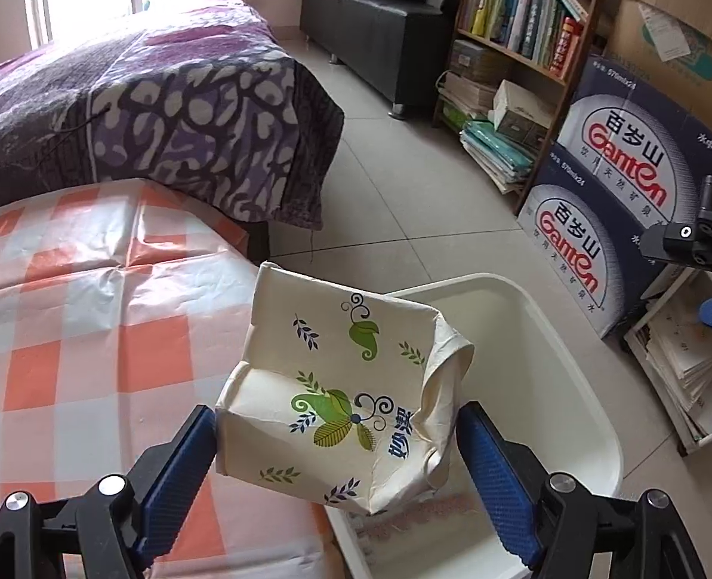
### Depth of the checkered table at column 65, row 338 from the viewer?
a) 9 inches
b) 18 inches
a)

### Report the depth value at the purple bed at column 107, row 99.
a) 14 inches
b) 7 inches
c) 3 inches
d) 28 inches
a)

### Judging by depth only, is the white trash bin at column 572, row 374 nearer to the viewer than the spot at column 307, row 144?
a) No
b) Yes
b)

